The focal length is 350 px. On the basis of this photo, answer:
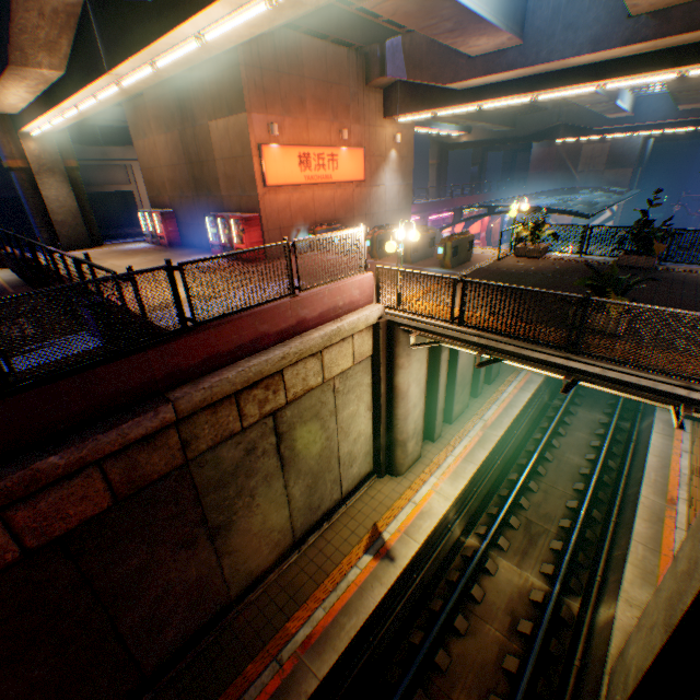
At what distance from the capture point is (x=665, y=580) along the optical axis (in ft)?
18.8

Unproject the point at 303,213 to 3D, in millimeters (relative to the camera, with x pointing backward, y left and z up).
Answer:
(-17219, 2287, 6699)

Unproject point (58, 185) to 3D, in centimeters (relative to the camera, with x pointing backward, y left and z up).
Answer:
(-2014, 1677, 947)

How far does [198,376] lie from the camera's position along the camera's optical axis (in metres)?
6.58

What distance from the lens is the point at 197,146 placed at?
16.9 meters

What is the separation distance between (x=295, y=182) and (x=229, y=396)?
1267 centimetres

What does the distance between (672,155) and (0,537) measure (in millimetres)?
110661

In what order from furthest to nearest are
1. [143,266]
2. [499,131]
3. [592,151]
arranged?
[592,151], [499,131], [143,266]

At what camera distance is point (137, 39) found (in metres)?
8.18

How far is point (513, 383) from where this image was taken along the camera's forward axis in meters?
17.5

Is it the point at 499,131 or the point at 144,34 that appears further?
the point at 499,131

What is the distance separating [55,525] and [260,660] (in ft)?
18.2

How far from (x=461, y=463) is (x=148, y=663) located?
10263mm

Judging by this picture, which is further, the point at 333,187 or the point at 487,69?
the point at 333,187

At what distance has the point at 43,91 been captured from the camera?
13.4 metres

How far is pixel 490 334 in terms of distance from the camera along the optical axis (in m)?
8.02

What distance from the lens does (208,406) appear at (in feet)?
21.9

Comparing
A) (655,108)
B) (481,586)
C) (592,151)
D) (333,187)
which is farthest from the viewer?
(592,151)

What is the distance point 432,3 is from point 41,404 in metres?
13.5

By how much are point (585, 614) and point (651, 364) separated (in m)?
7.38

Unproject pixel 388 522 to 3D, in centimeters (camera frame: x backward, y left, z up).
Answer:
(-1077, -120, -530)

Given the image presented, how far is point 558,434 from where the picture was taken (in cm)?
1582

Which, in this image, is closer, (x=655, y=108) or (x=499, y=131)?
(x=655, y=108)
